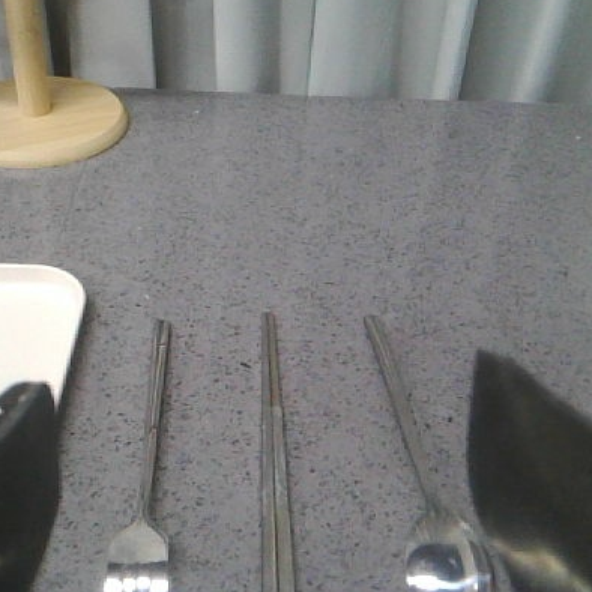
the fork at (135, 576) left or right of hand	left
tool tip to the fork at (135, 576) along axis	124 millimeters
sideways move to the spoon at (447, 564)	right: 77 millimeters
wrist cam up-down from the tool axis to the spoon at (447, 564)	down: 172 millimeters
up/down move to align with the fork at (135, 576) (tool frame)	down: 156 millimeters
